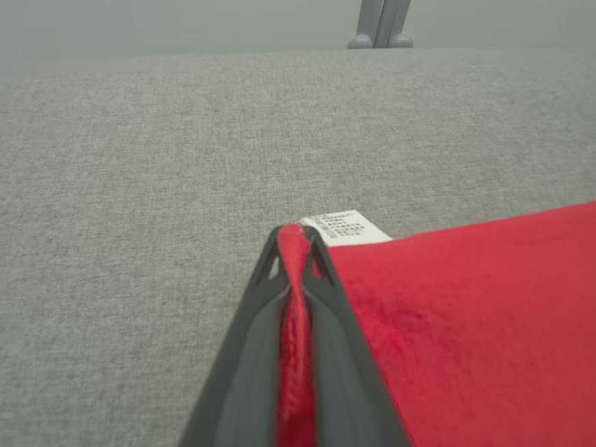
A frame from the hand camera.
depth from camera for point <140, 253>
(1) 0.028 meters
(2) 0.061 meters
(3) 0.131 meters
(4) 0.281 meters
3
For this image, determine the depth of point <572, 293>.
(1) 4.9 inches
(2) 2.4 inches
1
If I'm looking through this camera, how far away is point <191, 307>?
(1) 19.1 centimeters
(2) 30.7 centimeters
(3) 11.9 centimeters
3
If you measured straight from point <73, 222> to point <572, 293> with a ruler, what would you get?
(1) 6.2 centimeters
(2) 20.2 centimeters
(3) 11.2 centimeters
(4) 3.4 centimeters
2
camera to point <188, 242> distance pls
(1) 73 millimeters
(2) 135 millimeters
2
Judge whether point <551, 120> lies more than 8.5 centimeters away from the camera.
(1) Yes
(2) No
1
